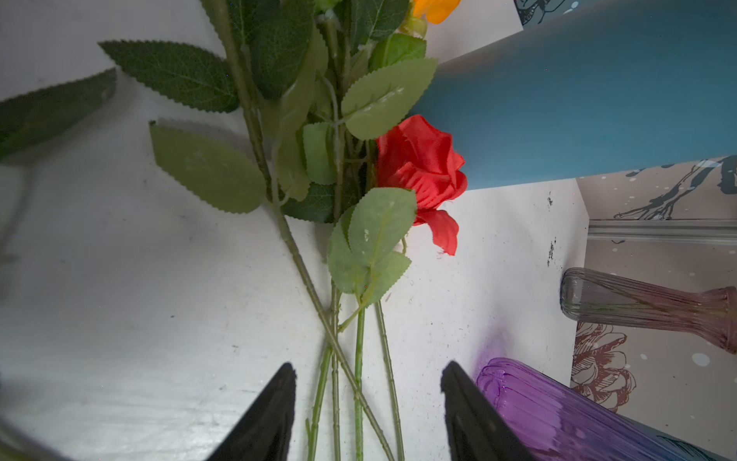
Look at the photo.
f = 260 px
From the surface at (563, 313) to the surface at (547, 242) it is 17.9 centimetres.
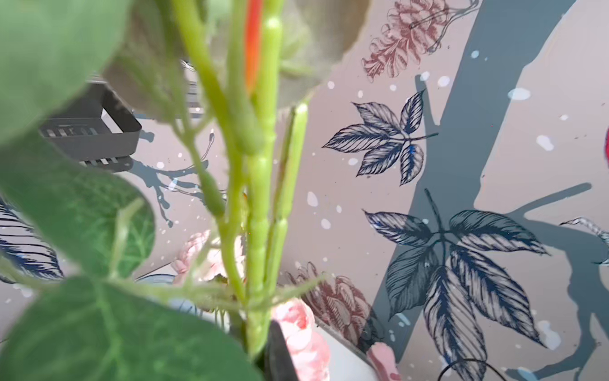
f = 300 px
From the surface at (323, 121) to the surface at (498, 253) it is 38.5 centimetres.
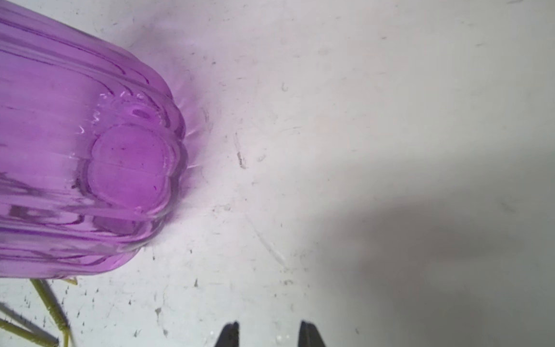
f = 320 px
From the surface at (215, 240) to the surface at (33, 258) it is 7.0 centimetres.
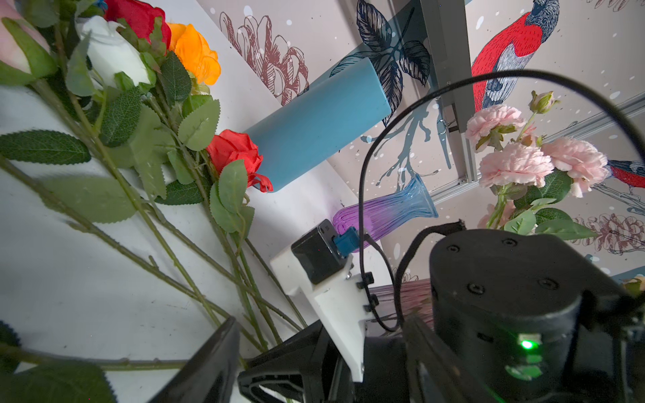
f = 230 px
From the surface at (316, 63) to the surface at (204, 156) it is 42.0 centimetres.
